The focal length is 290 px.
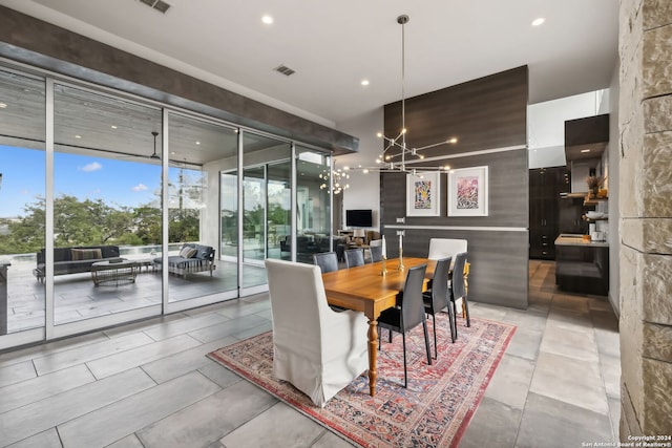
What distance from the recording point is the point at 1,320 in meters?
2.91

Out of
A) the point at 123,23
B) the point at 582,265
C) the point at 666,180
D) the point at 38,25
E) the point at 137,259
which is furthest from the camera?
the point at 582,265

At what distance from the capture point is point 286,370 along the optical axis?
2332 mm

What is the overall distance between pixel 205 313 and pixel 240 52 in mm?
3484

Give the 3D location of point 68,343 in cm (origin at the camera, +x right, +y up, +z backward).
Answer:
(-278, -125, -305)

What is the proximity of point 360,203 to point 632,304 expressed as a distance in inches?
418

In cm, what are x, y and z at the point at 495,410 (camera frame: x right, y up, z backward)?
(111, -130, -204)

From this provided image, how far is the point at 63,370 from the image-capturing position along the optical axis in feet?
8.29

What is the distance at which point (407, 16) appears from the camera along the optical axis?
308cm

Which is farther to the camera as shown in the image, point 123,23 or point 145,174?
point 145,174

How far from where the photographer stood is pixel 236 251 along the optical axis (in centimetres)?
482

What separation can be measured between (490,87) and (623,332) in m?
4.27

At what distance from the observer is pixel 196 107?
394cm

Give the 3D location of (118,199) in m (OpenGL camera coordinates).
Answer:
(-2.71, 0.30, -3.65)

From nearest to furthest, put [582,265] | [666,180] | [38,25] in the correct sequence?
1. [666,180]
2. [38,25]
3. [582,265]

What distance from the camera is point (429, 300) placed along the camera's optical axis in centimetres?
309

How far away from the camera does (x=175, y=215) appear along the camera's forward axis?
4109 mm

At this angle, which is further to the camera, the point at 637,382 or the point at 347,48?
the point at 347,48

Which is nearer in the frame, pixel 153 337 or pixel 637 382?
pixel 637 382

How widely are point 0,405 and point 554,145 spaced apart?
11.5 meters

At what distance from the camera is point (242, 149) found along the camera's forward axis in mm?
4789

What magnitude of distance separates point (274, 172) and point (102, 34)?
114 inches

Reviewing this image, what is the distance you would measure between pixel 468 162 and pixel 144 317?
5125mm
